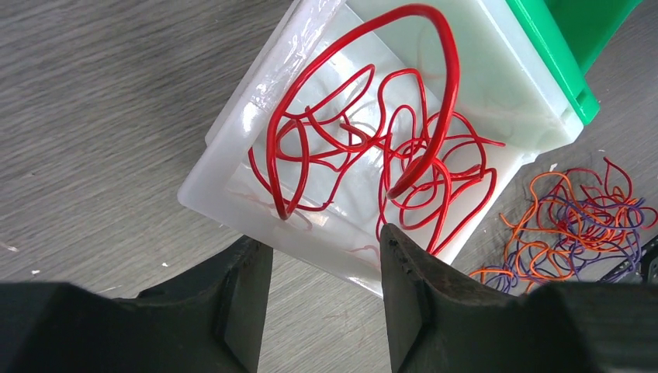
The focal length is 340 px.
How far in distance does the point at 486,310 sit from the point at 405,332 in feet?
0.158

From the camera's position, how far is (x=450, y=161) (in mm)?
204

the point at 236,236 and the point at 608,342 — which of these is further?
the point at 236,236

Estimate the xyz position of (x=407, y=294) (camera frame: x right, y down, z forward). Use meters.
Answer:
(0.020, 0.027, 0.085)

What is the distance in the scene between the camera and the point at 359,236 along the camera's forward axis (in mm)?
210

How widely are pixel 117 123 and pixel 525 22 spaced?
6.99 inches

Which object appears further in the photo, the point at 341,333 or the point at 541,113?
the point at 341,333

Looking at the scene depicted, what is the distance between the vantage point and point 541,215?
0.304 meters

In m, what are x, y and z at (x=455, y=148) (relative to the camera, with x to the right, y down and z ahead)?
(0.077, -0.024, 0.203)

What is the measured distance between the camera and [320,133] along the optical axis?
17.4 centimetres

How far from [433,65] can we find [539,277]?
0.266m

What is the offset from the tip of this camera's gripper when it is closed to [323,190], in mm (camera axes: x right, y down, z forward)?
(0, -17, 47)

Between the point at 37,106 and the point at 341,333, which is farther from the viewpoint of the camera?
the point at 341,333

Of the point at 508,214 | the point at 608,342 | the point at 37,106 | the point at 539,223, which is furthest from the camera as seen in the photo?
the point at 539,223

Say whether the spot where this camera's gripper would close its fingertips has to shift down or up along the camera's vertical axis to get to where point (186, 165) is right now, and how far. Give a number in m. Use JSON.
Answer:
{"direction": "up", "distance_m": 0.030}

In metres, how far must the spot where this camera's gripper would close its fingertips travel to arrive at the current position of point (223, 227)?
0.069

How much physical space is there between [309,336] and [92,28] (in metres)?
0.219

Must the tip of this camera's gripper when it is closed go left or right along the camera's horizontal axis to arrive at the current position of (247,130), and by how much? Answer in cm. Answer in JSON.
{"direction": "left", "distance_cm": 2.4}

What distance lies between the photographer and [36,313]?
0.033 meters

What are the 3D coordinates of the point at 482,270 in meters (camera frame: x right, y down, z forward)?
(0.135, 0.072, 0.294)

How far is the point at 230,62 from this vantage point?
0.163 meters

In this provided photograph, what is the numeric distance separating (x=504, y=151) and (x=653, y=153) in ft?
0.959

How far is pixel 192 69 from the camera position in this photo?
157 mm

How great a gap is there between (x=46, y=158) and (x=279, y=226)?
0.112 metres

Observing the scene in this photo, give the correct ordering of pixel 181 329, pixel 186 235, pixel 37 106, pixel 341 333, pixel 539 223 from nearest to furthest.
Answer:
1. pixel 181 329
2. pixel 37 106
3. pixel 186 235
4. pixel 341 333
5. pixel 539 223

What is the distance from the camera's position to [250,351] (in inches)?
4.05

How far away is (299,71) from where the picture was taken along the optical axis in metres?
0.116
